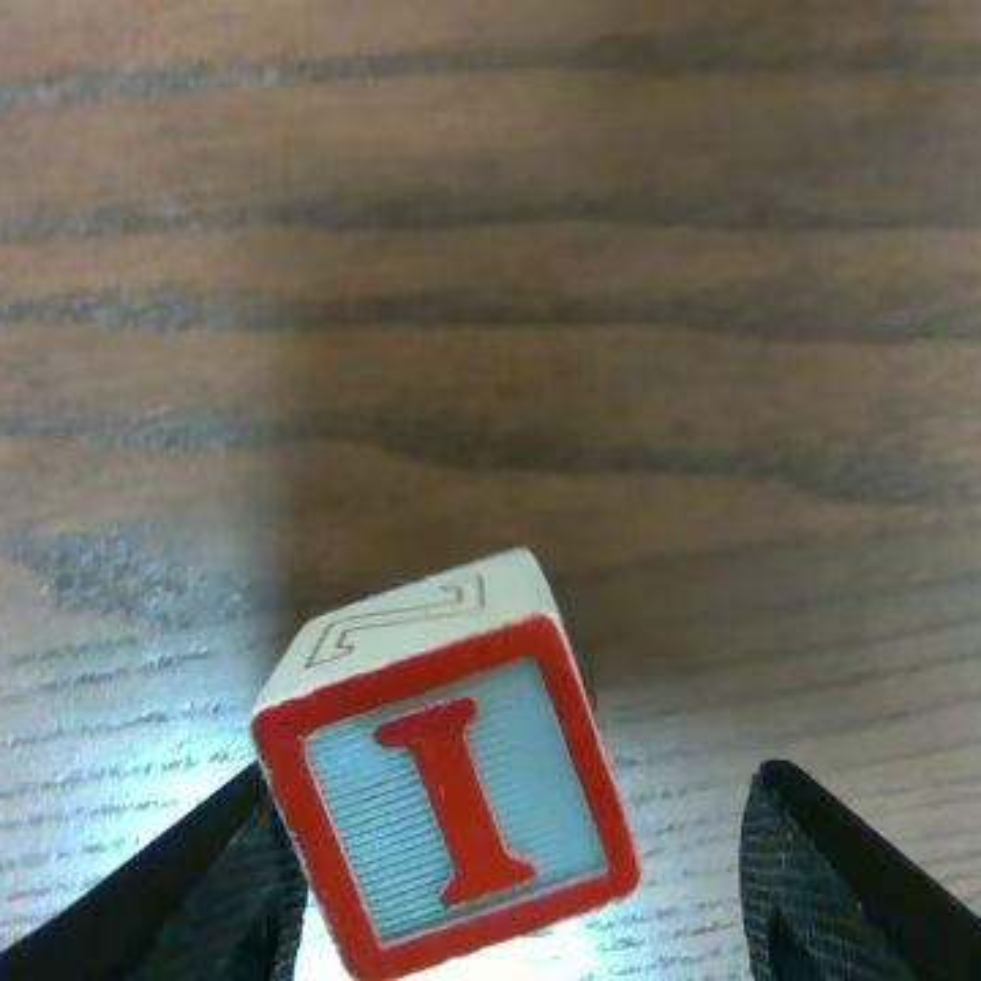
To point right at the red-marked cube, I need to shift 0.7cm left and 1.4cm up.
